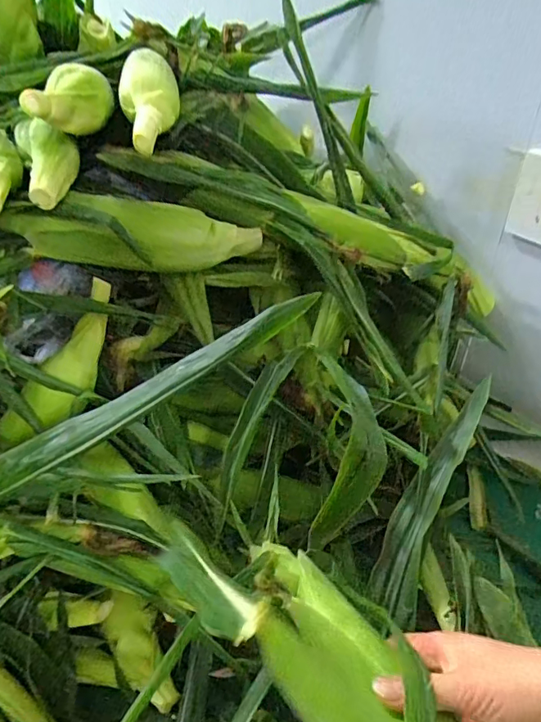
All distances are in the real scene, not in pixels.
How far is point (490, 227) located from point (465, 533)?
384 millimetres

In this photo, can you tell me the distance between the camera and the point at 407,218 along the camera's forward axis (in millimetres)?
625

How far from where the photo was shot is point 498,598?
1.280ft

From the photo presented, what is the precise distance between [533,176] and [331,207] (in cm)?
22.3

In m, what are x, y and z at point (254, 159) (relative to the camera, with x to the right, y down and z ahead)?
(-0.018, -0.257, 0.665)

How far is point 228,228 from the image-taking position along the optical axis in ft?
1.776

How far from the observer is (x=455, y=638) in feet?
0.992

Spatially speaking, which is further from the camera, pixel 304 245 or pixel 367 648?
pixel 304 245

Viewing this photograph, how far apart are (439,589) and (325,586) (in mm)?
169

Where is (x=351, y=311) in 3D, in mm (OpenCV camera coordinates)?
(88, -51, 529)

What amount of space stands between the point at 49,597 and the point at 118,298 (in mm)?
310

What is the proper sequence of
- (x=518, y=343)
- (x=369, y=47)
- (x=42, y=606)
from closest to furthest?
(x=42, y=606)
(x=518, y=343)
(x=369, y=47)

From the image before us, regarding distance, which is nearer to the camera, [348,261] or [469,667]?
[469,667]

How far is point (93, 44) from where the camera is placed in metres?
0.602

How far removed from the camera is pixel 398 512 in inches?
18.80

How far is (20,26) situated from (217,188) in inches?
12.47

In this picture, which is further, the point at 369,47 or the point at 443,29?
the point at 369,47

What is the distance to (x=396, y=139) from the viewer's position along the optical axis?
1.101 meters

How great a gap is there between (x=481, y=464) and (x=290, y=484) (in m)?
0.301

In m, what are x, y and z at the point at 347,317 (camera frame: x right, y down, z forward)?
(0.083, -0.045, 0.526)

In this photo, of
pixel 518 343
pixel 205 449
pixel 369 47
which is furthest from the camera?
pixel 369 47

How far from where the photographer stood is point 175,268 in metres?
0.514

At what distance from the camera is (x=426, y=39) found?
757 millimetres
